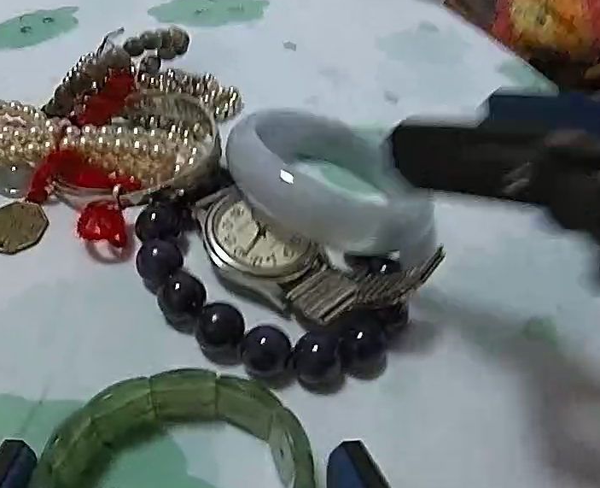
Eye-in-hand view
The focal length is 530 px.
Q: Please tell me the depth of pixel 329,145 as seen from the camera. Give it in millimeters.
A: 198 mm.
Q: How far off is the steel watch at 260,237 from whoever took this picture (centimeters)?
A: 15.6 cm.
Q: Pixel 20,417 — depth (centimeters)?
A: 11.2 cm.
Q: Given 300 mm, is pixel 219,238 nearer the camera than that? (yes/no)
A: Yes.
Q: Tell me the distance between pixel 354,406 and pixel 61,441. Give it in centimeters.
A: 7.4 cm.
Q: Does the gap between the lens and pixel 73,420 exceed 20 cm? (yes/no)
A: No.
